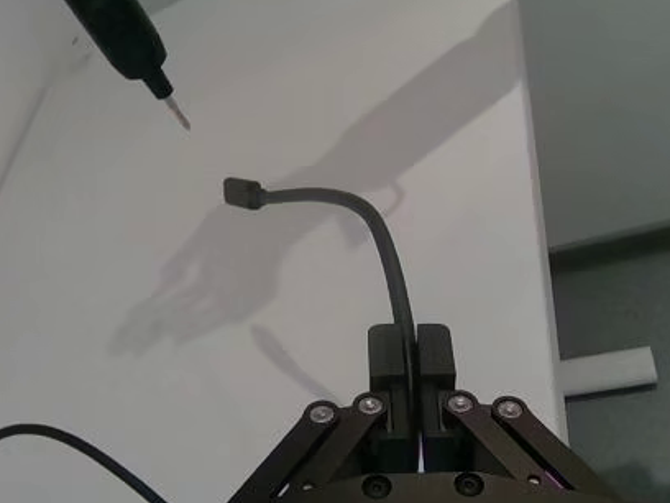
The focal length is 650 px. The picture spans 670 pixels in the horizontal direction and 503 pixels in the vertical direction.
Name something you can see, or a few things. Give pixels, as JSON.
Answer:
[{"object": "data cable", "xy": [393, 257]}]

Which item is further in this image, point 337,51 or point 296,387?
point 337,51

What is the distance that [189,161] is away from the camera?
1.835 feet

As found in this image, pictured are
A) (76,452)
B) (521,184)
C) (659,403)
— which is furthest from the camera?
(659,403)

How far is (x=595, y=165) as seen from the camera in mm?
1086

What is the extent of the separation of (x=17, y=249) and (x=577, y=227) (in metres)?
0.957

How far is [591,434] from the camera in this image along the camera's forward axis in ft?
3.557

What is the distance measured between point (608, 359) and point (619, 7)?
60.6 cm

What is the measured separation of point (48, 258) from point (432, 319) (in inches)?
15.81

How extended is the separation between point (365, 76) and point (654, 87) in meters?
0.668

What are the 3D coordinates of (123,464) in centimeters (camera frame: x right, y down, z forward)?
(-12.4, 12.6, 38.7)

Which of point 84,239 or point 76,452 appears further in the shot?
point 84,239

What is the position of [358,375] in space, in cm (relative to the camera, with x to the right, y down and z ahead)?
(1.3, 6.4, 33.3)

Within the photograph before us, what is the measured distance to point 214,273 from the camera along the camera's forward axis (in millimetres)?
450

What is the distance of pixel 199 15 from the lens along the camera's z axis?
745 millimetres

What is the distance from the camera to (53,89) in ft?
2.819

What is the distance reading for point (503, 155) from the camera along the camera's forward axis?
368mm

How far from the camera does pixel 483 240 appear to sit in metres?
0.338
